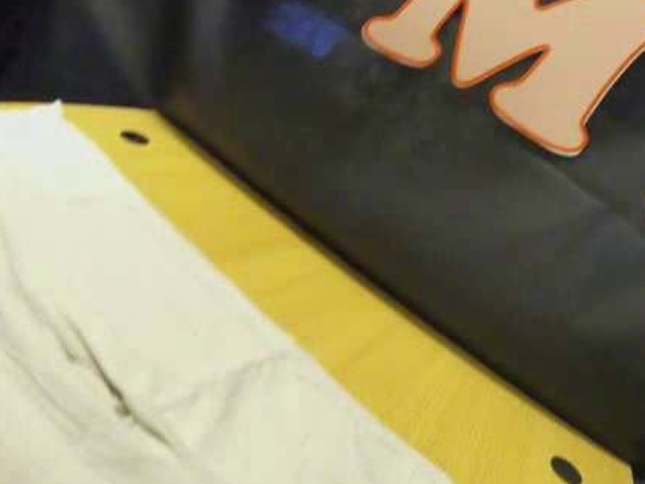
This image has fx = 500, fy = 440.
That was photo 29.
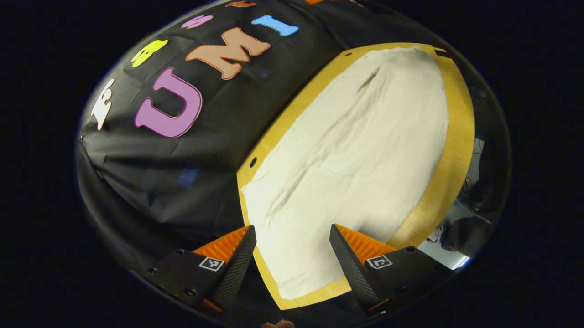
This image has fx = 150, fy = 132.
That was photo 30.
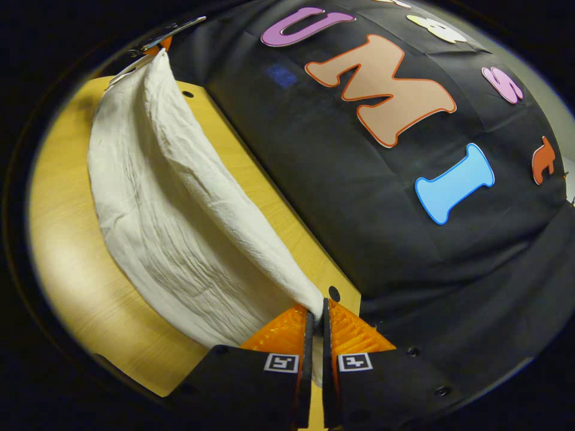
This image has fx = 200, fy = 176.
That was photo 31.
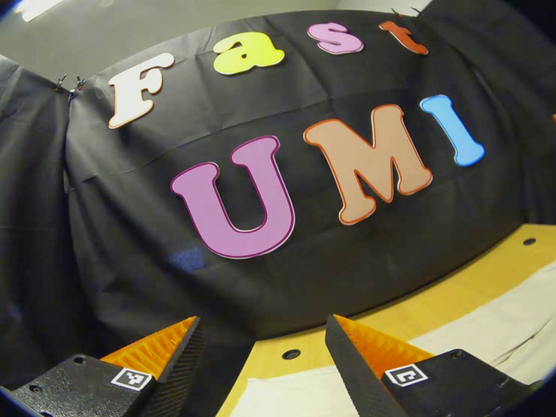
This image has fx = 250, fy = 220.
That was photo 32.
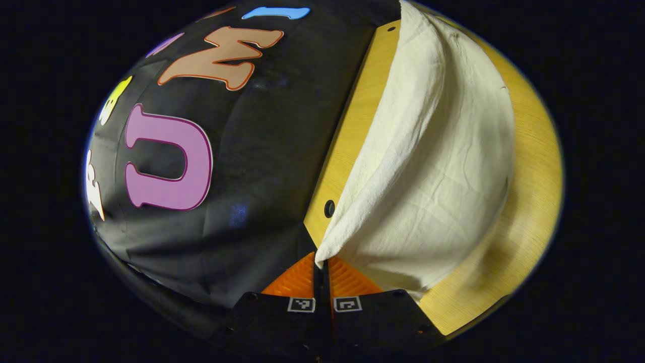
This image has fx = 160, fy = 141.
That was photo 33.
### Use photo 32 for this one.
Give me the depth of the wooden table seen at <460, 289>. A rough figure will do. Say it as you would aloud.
forty-nine centimetres

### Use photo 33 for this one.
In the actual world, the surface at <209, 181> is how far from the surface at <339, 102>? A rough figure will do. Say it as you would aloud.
forty-seven centimetres

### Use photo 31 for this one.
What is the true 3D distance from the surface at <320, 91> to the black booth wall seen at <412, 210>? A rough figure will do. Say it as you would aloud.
forty-six centimetres

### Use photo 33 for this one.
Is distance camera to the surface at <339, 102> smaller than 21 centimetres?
no

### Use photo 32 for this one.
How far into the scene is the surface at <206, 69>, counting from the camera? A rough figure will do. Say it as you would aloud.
sixty-three centimetres

